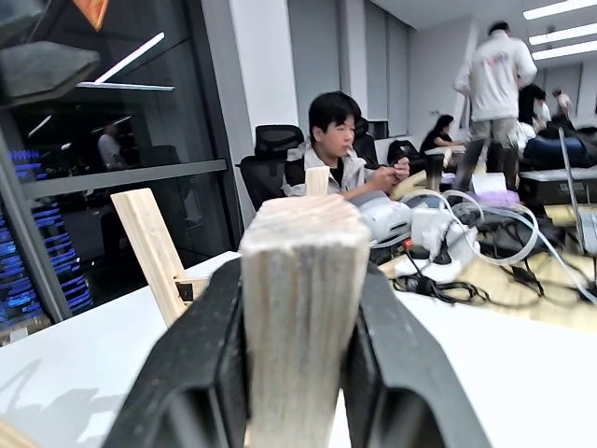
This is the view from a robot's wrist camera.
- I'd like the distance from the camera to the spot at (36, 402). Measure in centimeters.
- From the lens, the spot at (36, 402) is about 32.6 cm away.
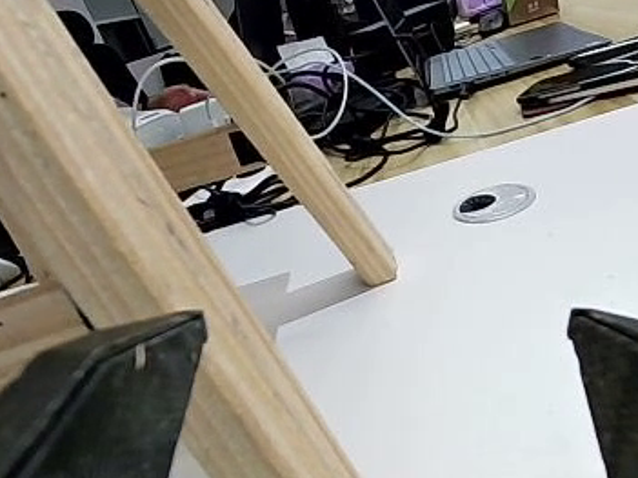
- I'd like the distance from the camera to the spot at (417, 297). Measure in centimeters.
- From the lens, the spot at (417, 297) is about 29.7 cm away.
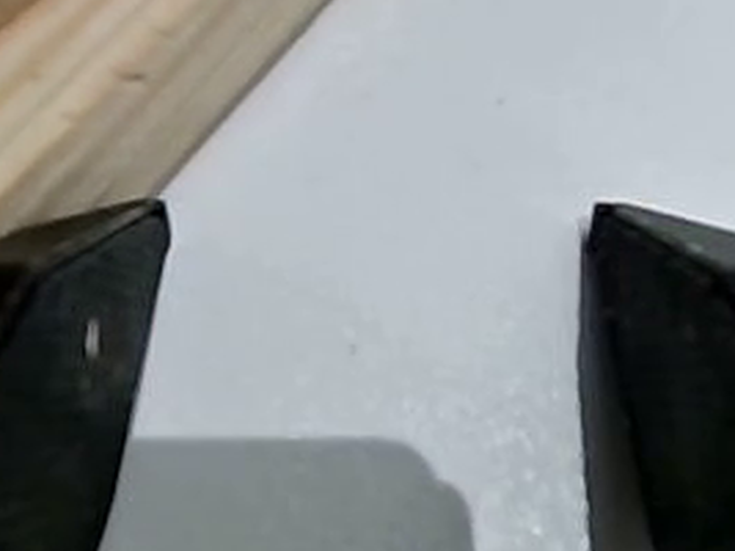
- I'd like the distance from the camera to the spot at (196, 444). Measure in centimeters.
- From the lens, the spot at (196, 444) is about 9.4 cm away.
